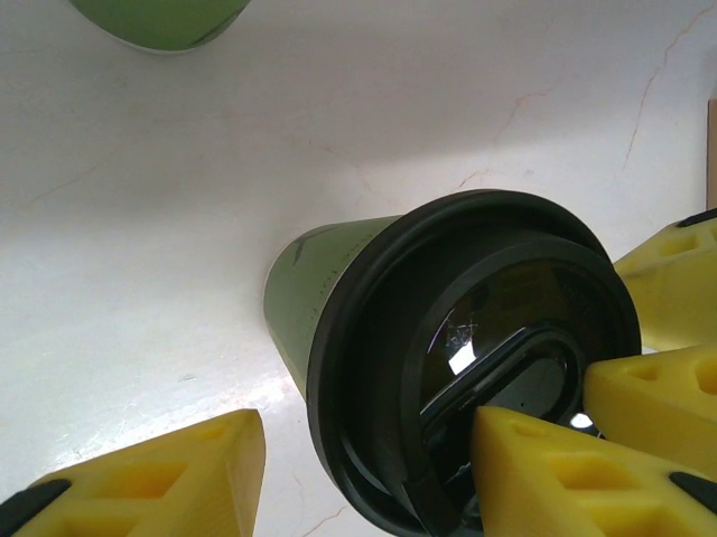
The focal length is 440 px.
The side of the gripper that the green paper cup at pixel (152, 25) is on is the left.
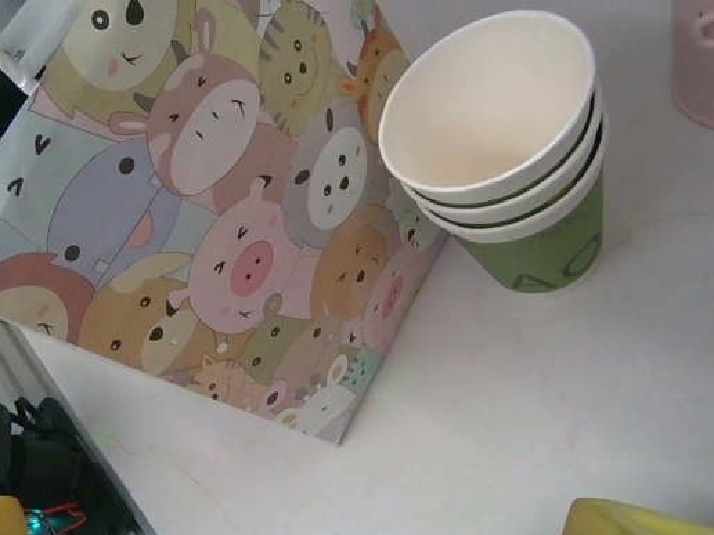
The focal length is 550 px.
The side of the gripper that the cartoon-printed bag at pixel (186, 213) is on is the left.
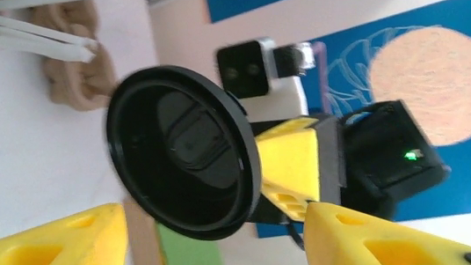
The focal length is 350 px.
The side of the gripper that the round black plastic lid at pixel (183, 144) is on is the left.
